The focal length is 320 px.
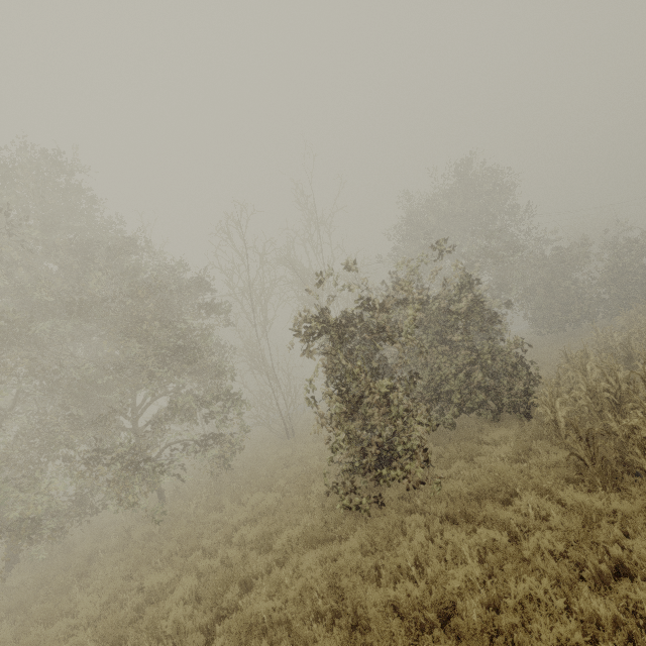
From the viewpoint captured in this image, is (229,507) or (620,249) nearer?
(229,507)

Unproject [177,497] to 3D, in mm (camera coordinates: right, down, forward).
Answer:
(-6209, 7412, 13750)

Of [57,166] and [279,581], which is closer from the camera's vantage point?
[279,581]

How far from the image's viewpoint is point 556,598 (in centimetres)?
418

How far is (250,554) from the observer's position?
7277mm

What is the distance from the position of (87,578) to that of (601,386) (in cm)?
1459

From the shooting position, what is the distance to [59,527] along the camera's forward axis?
11062 millimetres

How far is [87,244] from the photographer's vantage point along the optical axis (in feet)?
40.8

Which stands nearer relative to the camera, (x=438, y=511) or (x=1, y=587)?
(x=438, y=511)

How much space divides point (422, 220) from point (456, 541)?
21.0m

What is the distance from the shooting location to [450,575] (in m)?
4.70

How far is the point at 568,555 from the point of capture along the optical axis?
470 centimetres

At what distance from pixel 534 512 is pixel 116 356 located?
15789 millimetres

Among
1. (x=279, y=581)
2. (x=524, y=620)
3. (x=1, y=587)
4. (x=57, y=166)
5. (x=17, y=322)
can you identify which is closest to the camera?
(x=524, y=620)

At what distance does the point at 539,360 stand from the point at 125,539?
20.0 metres

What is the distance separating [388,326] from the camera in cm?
746

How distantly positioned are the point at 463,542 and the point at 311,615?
274cm

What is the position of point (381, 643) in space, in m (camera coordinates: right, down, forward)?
(0.69, 3.83, 3.86)

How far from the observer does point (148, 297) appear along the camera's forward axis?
11492 mm

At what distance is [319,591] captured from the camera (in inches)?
207

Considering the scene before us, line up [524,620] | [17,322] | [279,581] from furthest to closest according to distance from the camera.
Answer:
[17,322]
[279,581]
[524,620]
